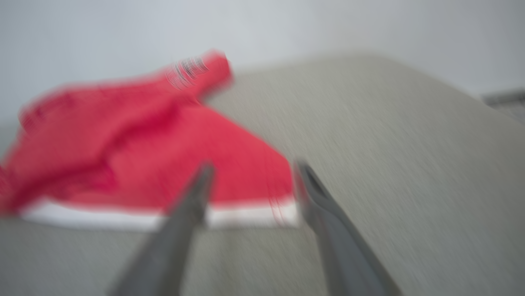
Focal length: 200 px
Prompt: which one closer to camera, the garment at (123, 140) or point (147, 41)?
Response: the garment at (123, 140)

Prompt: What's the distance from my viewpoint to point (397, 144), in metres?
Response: 0.188 m

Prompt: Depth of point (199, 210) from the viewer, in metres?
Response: 0.085 m

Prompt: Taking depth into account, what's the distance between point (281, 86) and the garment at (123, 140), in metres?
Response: 0.215 m

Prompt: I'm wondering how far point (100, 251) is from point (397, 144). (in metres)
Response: 0.265 m

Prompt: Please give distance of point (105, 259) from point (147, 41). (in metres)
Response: 0.543 m

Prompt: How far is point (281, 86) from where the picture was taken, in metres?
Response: 0.298 m

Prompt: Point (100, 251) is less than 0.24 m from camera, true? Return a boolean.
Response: true

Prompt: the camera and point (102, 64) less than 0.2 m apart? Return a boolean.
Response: false

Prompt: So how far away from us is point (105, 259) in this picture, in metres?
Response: 0.141 m

